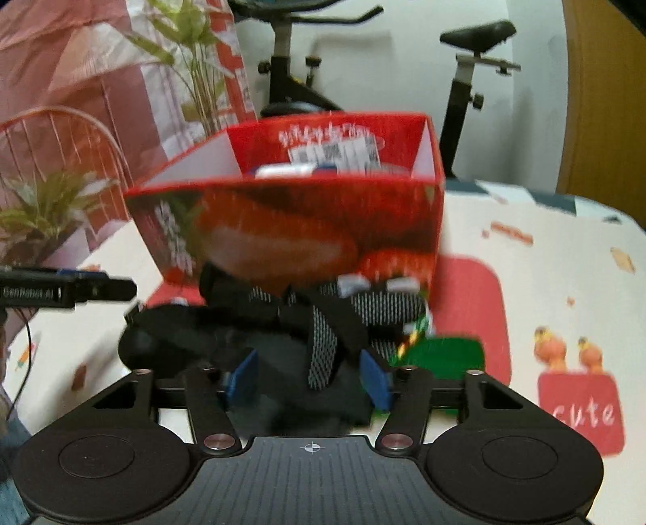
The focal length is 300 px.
In the real scene, the spot at (529, 379) and the spot at (491, 381) are separated by 15 cm, point to point.
In the real scene, the spot at (526, 365) and the spot at (502, 167) are separated by 113 cm, point to point.
In the real scene, the spot at (162, 214) and the spot at (544, 283) are separated by 39 cm, point to point.
